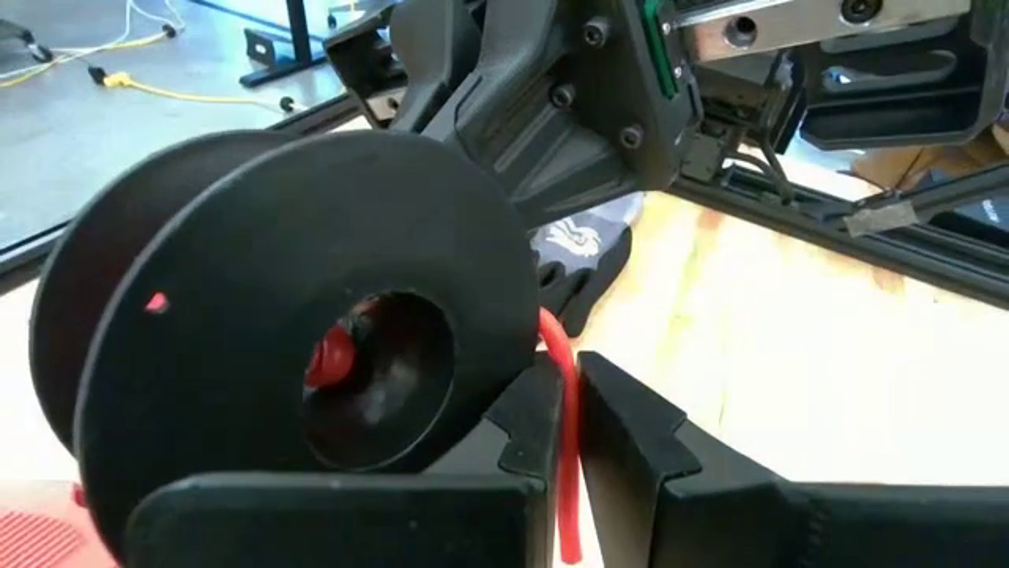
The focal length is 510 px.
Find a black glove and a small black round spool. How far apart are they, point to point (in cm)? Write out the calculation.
Black glove: pixel (584, 243), depth ~ 41.1 cm
Small black round spool: pixel (358, 231), depth ~ 7.0 cm
Offset in the image plane ~ 8.5 cm
Depth offset = 41.1 - 7.0 = 34.1 cm
Straight-line distance = sqrt(offset in the image plane**2 + depth offset**2) = sqrt(8.5**2 + 34.1**2) = 35.1 cm
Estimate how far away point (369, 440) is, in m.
0.084
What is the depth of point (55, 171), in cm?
185.8
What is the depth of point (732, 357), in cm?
35.8
